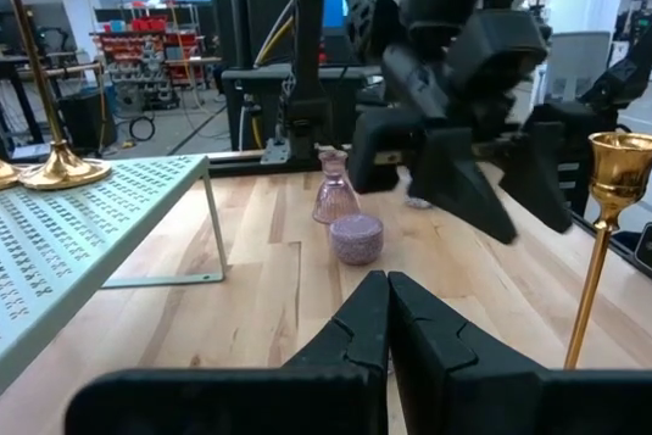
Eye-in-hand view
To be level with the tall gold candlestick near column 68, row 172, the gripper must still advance 216 mm.
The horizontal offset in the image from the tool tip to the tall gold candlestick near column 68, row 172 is 242 mm left.
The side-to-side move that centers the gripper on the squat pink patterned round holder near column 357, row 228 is 5 mm left.
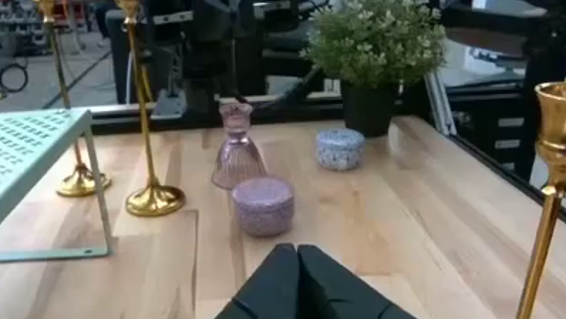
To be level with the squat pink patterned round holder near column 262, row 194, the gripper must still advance 316 mm.
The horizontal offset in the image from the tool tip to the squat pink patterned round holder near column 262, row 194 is 5 mm left.
